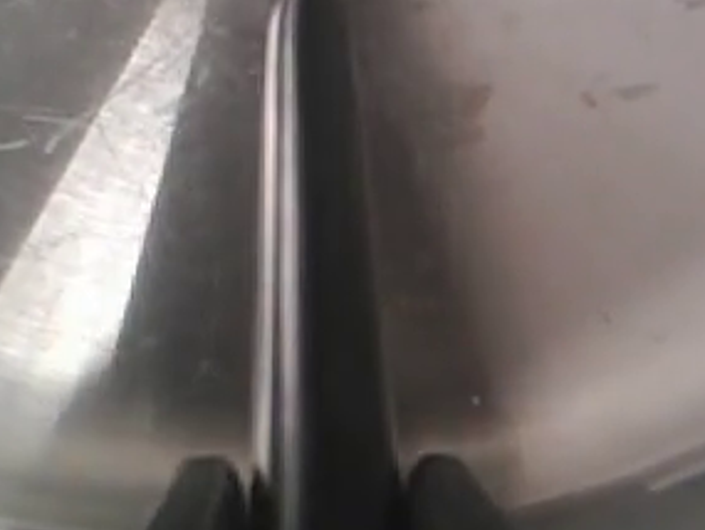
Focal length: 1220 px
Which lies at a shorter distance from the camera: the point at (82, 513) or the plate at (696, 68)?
The point at (82, 513)
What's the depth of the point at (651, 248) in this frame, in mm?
About 159 millimeters
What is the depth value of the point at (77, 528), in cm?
About 14.6 centimeters
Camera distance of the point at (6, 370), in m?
About 0.155 meters
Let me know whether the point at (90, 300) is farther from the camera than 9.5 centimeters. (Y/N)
Y
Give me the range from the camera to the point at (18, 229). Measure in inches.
About 6.5 inches
